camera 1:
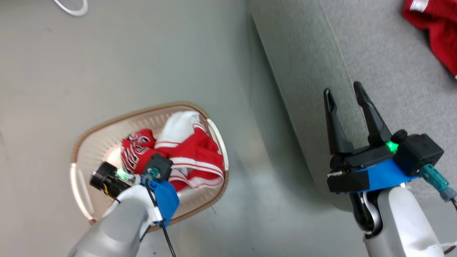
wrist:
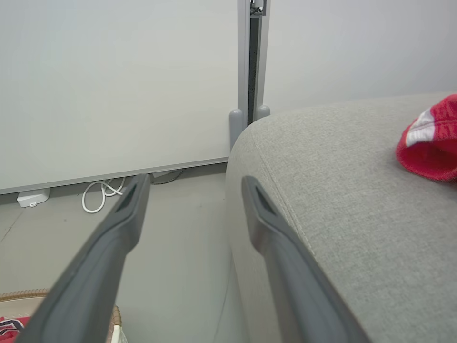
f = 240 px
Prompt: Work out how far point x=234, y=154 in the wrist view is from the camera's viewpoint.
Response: Approx. 40.0 cm

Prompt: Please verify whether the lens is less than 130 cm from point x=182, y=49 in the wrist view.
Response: Yep

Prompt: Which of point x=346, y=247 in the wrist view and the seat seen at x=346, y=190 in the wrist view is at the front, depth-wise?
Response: Point x=346, y=247 in the wrist view

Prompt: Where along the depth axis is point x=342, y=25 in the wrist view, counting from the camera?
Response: Approx. 60.0 cm

